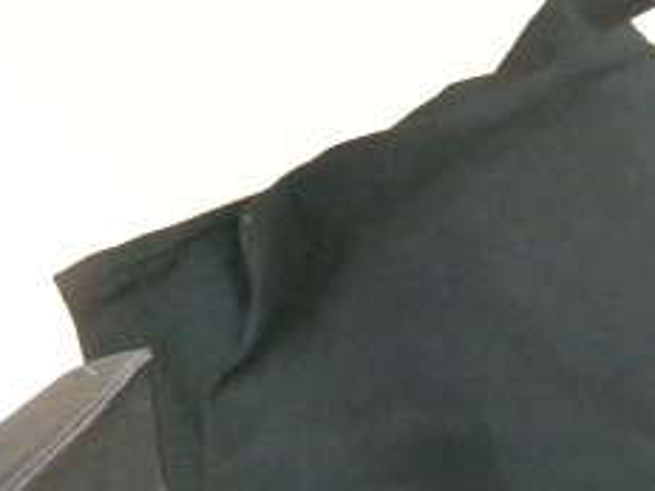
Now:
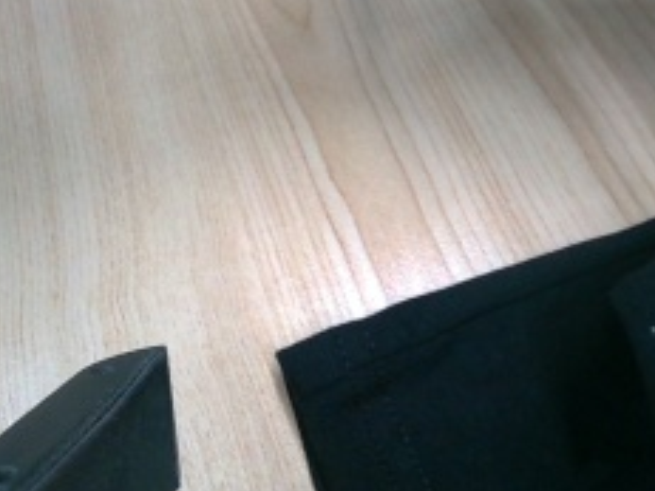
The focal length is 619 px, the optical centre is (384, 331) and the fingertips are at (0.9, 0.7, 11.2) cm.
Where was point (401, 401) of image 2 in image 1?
[136, 297]
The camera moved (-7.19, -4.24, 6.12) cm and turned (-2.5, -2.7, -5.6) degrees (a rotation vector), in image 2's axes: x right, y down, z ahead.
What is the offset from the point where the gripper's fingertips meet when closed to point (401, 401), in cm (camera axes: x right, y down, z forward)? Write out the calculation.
In image 1: (136, 297)
Lens distortion: small
Without the rotation = (136, 297) rotated by (2.5, 2.7, 5.6) degrees = (174, 248)
Parallax in x = 174 − 401 = -227 px
Pixels from centre = 174 − 384 = -210 px
Depth = (focal length × move right − pixels from centre × move ahead) / parallax = (619 × (-7.19) − (-210) × 6.12) / (-227) = (-4450.61 − (-1285.2)) / (-227) = -3165.41 / (-227) = 13.9 cm
Right of the camera = (x − centre x) × depth / focal length = (401 − 384) × 13.9 / 619 = 0.4 cm
Down from the camera = (y − centre y) × depth / focal length = (401 − 331) × 13.9 / 619 = 1.6 cm
From the fingertips = (right, down, depth) − fingertips = (0.4, 1.6, 13.9) − (0.9, 0.7, 11.2) = (-0.5, 0.9, 2.7) cm
Would the fingertips close on that exact spot? no
